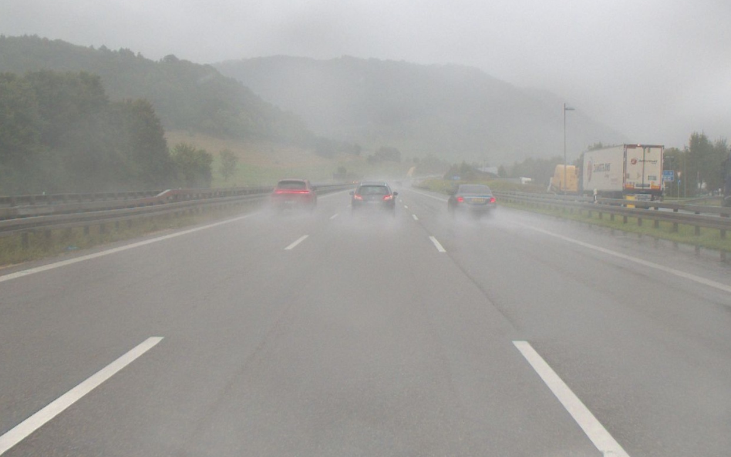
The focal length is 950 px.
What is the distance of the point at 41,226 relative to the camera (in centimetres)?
1985

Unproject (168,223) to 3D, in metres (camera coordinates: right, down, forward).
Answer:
(-6.49, -0.17, 31.62)

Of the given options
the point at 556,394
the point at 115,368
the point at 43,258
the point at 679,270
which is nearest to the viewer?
the point at 556,394

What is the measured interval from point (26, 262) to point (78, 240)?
161 inches

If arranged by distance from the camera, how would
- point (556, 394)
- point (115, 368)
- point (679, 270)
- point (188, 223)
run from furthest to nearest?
point (188, 223) > point (679, 270) > point (115, 368) > point (556, 394)

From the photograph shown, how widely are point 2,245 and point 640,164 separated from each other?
4866cm

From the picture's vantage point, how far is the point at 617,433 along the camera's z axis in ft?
19.6

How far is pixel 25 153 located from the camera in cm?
7919

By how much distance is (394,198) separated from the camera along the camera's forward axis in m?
36.8

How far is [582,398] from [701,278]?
30.6 feet

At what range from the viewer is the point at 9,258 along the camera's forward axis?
58.4 ft

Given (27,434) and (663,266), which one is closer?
(27,434)

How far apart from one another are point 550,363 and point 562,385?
755 millimetres

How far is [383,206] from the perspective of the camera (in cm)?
3653

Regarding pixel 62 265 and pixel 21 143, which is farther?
pixel 21 143

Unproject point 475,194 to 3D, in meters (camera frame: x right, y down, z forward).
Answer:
(4.51, -1.33, 38.73)

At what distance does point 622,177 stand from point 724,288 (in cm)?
4912

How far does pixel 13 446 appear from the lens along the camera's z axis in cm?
564

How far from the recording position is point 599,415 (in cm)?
627

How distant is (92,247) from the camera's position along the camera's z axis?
853 inches

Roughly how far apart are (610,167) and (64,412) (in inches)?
2286

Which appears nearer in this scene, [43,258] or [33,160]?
[43,258]

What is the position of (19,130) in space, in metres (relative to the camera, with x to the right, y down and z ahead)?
(-28.57, -7.78, 79.22)
